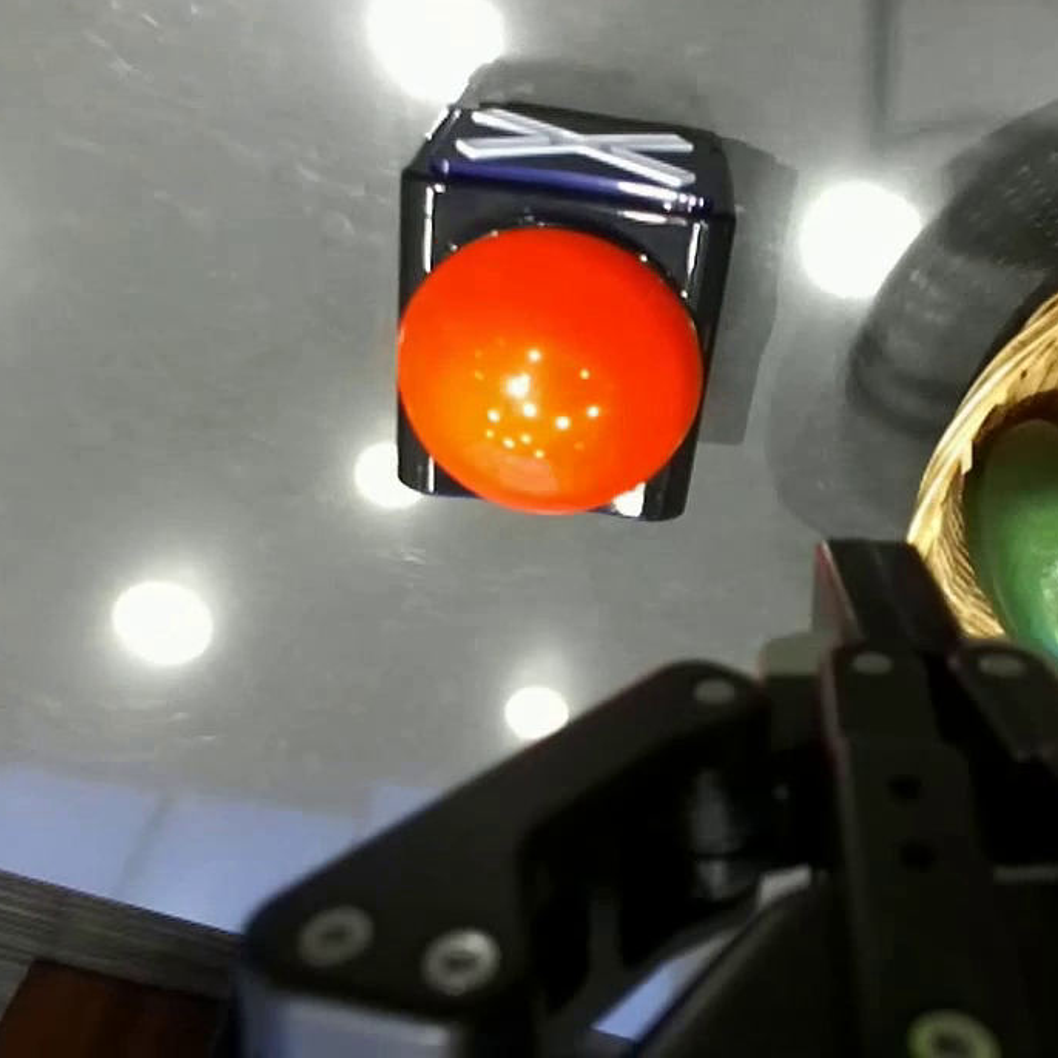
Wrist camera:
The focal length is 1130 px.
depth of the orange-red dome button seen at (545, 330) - 0.304 m
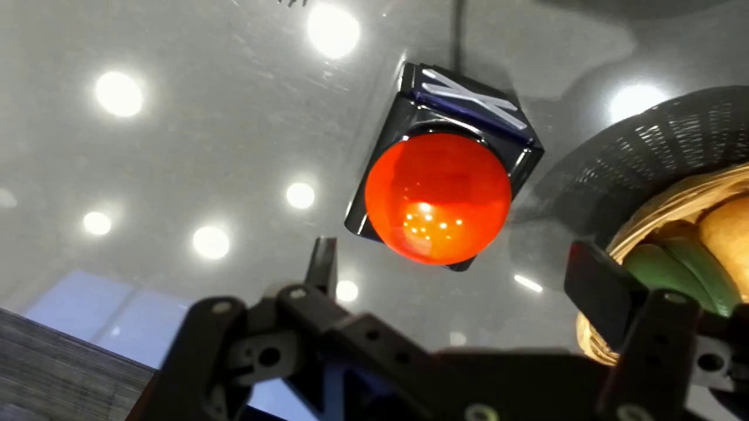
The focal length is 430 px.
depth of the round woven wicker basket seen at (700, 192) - 0.272 m
